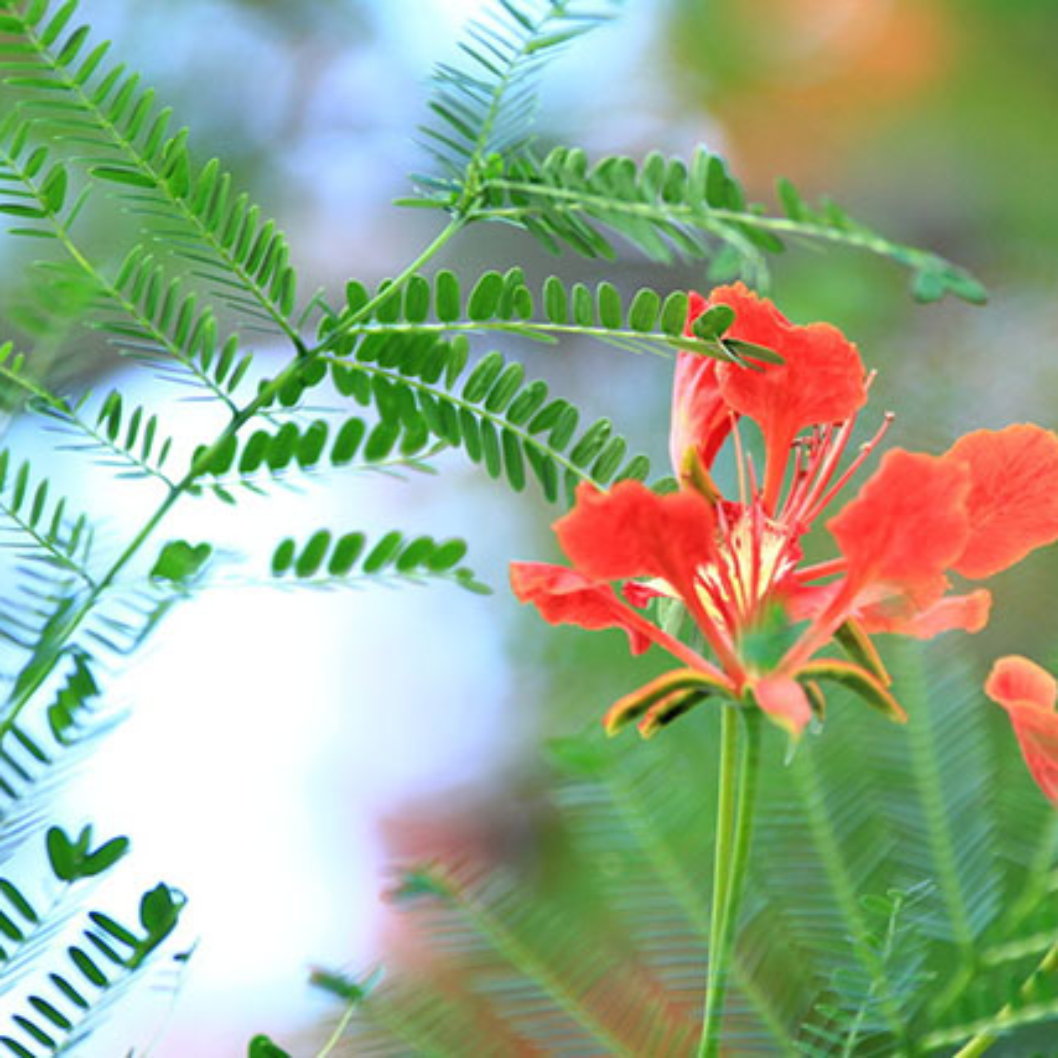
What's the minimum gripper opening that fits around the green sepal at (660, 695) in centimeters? 0.7 centimeters
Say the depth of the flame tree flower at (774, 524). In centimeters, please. 44.3 centimeters
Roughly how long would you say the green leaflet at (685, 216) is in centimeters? 8.9 centimeters
